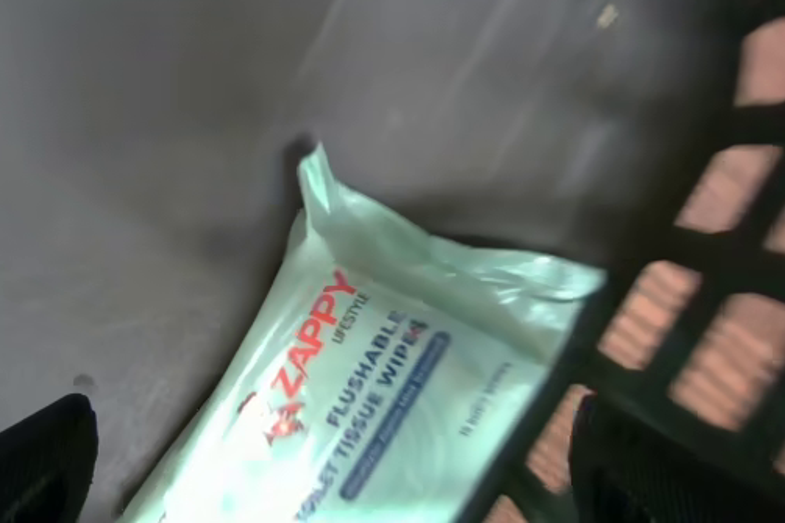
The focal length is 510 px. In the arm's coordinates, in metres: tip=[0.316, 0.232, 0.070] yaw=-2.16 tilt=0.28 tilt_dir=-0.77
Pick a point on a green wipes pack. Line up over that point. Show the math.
Green wipes pack: pixel (348, 430)
Going straight down, the gripper lands at: (314, 347)
Offset right in the picture ≈ 0.009 m
Offset up in the picture ≈ -0.021 m
Picture right, in the arm's axes = (cos(yaw), sin(yaw)) = (cos(-2.16), sin(-2.16)) = (-0.556, -0.831)
Picture up, in the arm's axes = (-sin(yaw), cos(yaw)) = (0.831, -0.556)
Move = offset right × picture right + offset up × picture up = 0.009 × (-0.556, -0.831) + (-0.021) × (0.831, -0.556) = (-0.022, 0.004) m
Goal = tip + move = (0.316, 0.232) + (-0.022, 0.004) = (0.294, 0.236) m
Length of the move = √((-0.022)² + 0.004²) = 0.022 m
Already lined up (within 0.02 m)? 0.022 ≥ 0.02, so no
